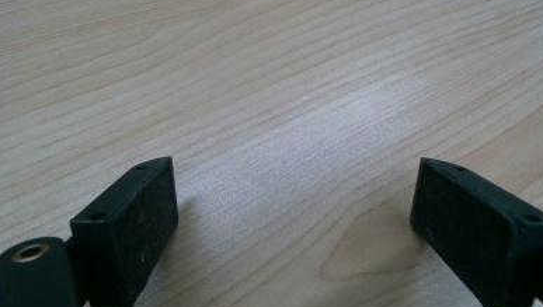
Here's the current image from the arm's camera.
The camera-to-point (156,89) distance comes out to 5.1 inches.
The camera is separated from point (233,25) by 5.9 inches.
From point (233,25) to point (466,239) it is 5.2 inches.
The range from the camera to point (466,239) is 2.8 inches.
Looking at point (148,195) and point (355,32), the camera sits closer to point (148,195).
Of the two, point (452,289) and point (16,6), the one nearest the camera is point (452,289).
